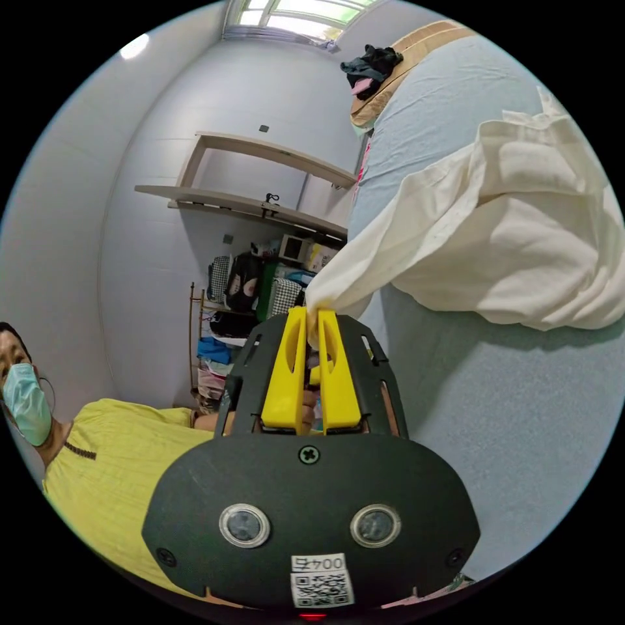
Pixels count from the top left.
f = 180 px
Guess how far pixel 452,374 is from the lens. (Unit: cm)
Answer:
22.6
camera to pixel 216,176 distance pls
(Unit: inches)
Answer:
69.9
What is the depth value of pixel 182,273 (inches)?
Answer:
72.5
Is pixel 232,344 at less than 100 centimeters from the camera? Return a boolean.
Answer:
False
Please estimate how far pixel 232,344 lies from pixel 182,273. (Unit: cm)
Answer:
111.9
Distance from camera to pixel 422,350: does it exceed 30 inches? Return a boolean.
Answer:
False
